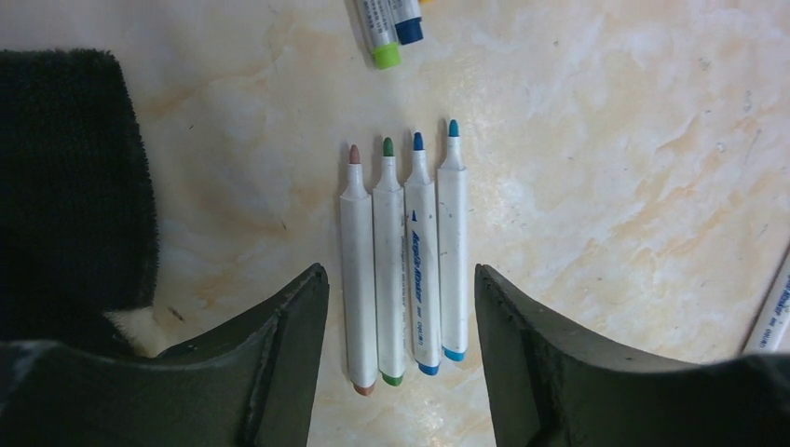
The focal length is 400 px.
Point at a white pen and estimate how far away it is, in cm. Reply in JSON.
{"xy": [451, 177], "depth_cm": 16.5}
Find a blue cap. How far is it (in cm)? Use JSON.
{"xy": [410, 30], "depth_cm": 14.6}
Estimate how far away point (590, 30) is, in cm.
17.2
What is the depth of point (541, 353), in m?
0.08
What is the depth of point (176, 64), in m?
0.14
